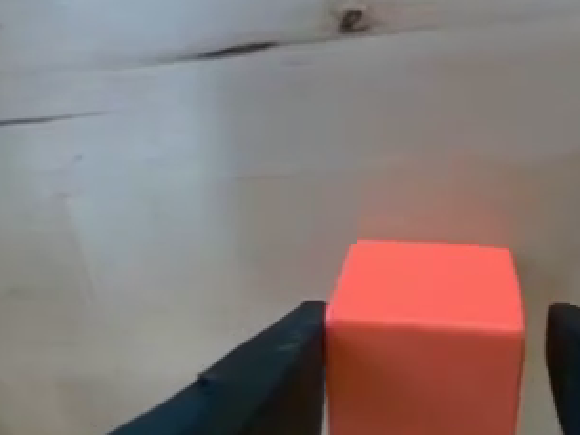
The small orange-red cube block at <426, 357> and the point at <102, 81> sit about 78 millimeters from each other.
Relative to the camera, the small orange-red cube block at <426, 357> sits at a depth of 91 millimeters.
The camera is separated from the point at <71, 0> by 118 millimeters.
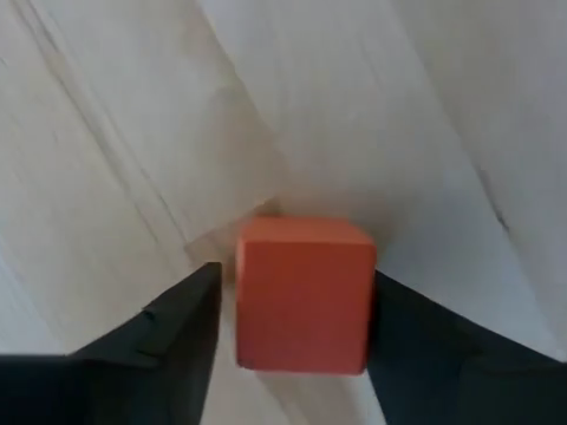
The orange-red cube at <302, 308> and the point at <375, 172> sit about 46 millimeters from each other.
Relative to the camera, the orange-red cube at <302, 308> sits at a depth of 84 millimeters.
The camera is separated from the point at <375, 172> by 109 millimeters.
